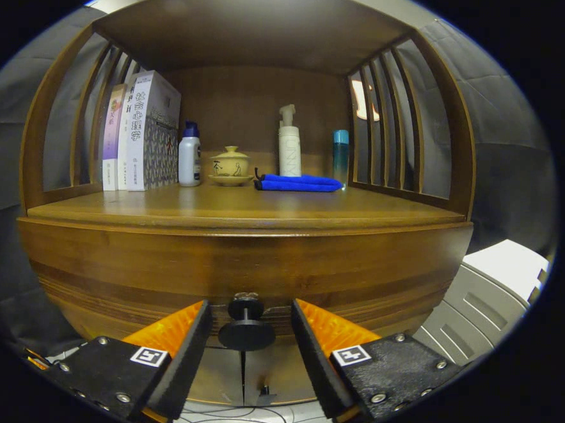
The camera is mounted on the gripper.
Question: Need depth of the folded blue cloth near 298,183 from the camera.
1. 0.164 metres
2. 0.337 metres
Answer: 2. 0.337 metres

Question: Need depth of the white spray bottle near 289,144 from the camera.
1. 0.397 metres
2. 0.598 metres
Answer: 1. 0.397 metres

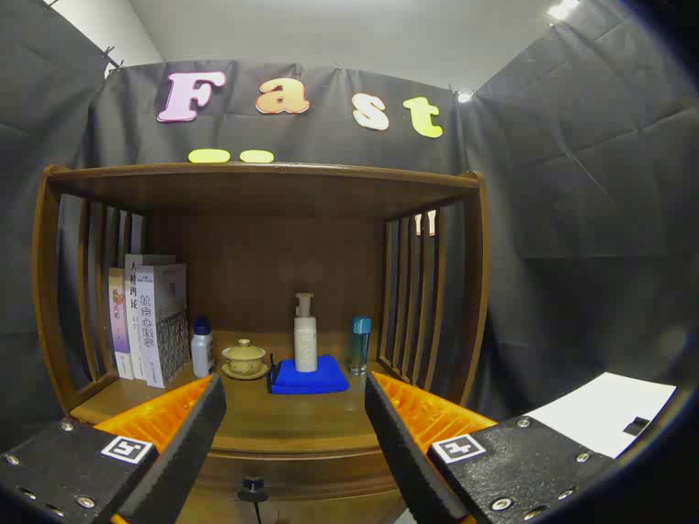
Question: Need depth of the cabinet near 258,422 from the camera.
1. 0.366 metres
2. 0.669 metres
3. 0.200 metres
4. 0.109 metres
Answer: 1. 0.366 metres

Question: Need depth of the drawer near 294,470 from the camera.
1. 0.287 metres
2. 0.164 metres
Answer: 1. 0.287 metres

